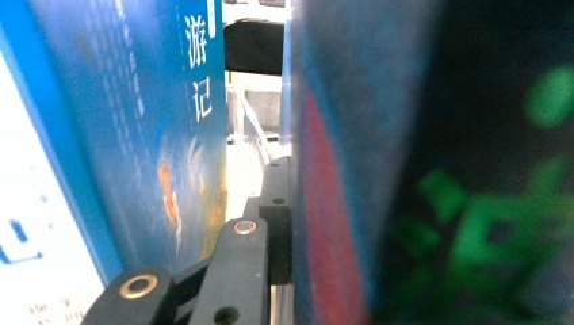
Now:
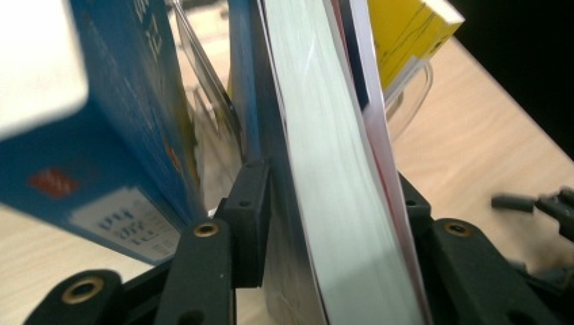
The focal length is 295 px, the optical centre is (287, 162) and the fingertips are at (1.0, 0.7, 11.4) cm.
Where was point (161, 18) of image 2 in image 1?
[217, 83]
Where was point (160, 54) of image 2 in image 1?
[203, 122]
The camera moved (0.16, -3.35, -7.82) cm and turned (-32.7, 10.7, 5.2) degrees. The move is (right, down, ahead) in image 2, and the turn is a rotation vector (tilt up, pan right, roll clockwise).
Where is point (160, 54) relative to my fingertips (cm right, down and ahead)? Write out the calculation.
In image 1: (203, 122)
Lens distortion: small
With the camera's turn undone = (203, 122) rotated by (32.7, -10.7, -5.2) degrees = (86, -89)
Parallax in y = -89 - 54 = -143 px
Pixels from centre = -89 - 162 = -251 px
Depth = (focal length · move down - pixels from centre · move ahead) / parallax = (295 · (-3.35) - (-251) · (-7.82)) / (-143) = (-988.25 - 1962.82) / (-143) = -2951.07 / (-143) = 20.6 cm
Right of the camera = (x - centre x) · depth / focal length = (160 - 287) · 20.6 / 295 = -8.9 cm
Down from the camera = (y - centre y) · depth / focal length = (54 - 162) · 20.6 / 295 = -7.5 cm
Offset = (right, down, depth) - fingertips = (-8.9, -7.5, 20.6) - (1.0, 0.7, 11.4) = (-9.9, -8.2, 9.2) cm
Would the fingertips close on that exact spot? no
